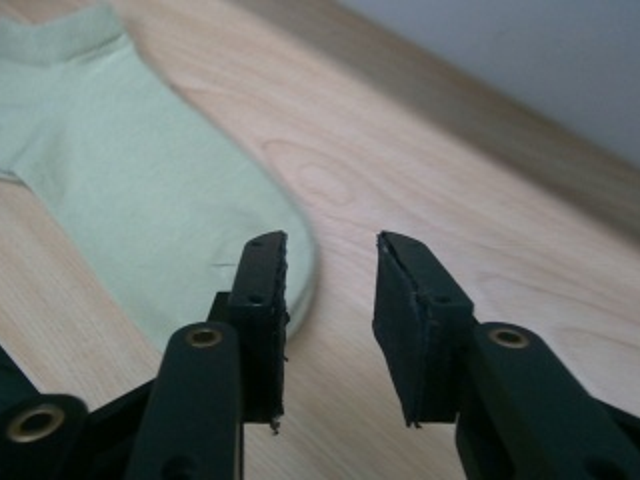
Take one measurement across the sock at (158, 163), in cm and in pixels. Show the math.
Actual span ≈ 7.7 cm
Edges: (74, 243), (205, 119)
Apparent span = √((205 − 74)² + (243 − 119)²) = 180 px
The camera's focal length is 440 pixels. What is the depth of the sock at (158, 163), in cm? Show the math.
Depth = focal length × actual span ÷ apparent span = 440 × 7.7 ÷ 180 = 18.8 cm
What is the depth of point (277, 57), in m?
0.19
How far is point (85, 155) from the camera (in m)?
0.20
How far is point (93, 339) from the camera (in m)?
0.17
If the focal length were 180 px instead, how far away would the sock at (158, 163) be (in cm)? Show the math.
Depth = focal length × actual span ÷ apparent span = 180 × 7.7 ÷ 180 = 7.7 cm
